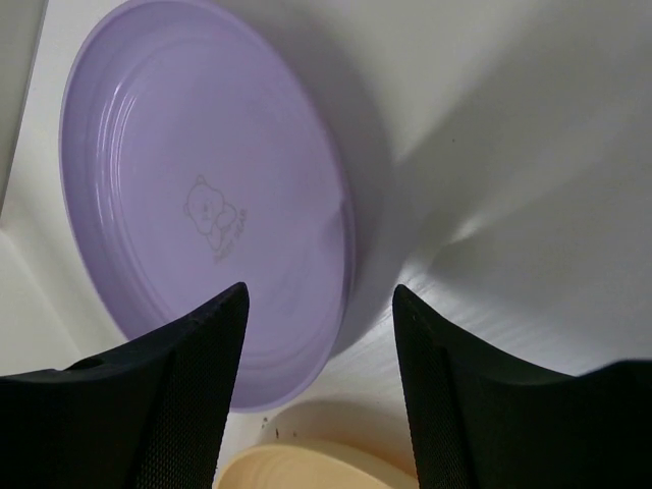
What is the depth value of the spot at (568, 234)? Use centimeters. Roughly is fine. 13 cm
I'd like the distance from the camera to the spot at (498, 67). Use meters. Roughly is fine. 0.13 m
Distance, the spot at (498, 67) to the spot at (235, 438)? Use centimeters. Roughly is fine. 25 cm
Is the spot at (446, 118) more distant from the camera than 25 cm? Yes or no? no
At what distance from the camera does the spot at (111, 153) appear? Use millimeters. 243 mm
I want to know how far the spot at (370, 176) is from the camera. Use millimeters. 158 mm
